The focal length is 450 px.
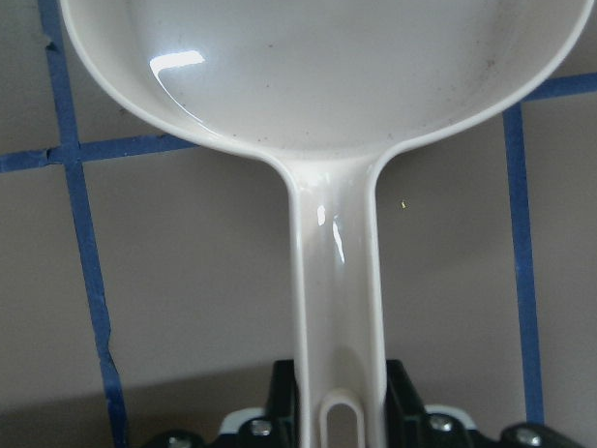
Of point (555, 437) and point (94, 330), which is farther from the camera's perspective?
point (94, 330)

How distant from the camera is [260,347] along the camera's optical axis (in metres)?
0.256

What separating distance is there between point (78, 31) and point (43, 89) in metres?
0.095

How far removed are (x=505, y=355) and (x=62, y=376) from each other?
254 millimetres

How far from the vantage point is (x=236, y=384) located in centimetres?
25.8

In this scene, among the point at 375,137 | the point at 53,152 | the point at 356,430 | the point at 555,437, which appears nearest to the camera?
the point at 555,437

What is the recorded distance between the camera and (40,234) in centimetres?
25.2

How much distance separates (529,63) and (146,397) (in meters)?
0.255

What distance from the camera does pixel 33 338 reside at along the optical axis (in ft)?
0.845

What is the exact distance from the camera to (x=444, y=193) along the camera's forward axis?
0.806ft

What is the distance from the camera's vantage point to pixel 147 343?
0.257 meters

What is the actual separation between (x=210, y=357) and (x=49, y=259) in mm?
105

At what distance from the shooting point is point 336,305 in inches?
5.63

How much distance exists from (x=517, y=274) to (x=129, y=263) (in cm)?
21.7

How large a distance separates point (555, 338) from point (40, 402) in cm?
29.9

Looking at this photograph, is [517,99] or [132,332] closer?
[517,99]

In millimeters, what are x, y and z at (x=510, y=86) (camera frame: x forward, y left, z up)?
(165, -78, 51)

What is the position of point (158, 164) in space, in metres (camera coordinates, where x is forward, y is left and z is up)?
(0.247, 0.077, 0.032)

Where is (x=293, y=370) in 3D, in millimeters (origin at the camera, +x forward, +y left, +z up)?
(153, 2, -50)

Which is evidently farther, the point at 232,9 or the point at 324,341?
the point at 232,9

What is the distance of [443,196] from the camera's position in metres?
0.246

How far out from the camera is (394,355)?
25.5cm

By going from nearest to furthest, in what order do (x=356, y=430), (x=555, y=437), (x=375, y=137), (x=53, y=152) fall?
(x=555, y=437)
(x=356, y=430)
(x=375, y=137)
(x=53, y=152)
